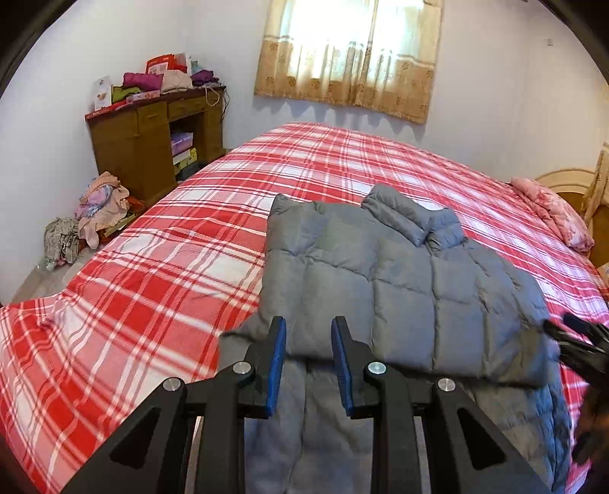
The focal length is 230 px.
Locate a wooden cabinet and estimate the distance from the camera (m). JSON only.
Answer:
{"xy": [152, 152], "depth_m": 1.095}

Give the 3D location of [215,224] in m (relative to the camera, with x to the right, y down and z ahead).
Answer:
(-0.130, -0.053, 0.315)

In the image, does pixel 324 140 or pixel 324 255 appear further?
pixel 324 140

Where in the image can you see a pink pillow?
(552,217)

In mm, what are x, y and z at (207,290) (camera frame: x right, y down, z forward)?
(-103, 30, 228)

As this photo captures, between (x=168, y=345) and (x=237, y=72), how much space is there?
87.41 inches

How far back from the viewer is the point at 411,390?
0.067 m

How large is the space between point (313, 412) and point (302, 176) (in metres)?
0.438

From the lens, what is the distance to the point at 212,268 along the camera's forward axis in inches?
9.88

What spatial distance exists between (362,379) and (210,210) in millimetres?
340

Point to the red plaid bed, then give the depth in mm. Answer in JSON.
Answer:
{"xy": [152, 266], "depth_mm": 239}

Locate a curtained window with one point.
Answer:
(350, 57)

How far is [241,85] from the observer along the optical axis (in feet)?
5.155

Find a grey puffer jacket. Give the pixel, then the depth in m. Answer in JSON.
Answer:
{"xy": [400, 289], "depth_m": 0.202}

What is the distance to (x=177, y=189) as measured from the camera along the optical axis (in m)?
0.409

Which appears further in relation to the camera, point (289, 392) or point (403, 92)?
point (403, 92)

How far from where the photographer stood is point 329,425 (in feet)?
0.445

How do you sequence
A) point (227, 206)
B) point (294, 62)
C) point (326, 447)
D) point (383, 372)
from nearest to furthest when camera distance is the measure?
point (383, 372) → point (326, 447) → point (227, 206) → point (294, 62)

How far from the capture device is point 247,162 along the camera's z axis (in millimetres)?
513

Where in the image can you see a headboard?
(563,182)

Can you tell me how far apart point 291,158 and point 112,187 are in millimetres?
1272

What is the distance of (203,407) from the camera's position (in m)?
0.062

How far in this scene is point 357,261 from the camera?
0.224 meters
